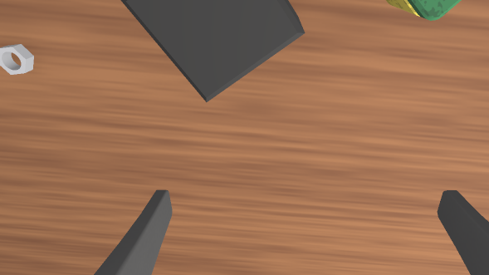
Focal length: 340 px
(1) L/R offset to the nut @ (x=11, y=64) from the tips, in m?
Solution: 0.108 m left
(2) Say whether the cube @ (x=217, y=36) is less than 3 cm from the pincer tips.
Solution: no
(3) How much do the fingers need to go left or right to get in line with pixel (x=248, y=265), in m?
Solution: 0.022 m left
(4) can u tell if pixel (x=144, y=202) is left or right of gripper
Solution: left
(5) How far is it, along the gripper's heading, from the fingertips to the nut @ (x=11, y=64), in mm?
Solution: roughly 36 mm
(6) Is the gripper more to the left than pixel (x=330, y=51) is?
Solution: yes
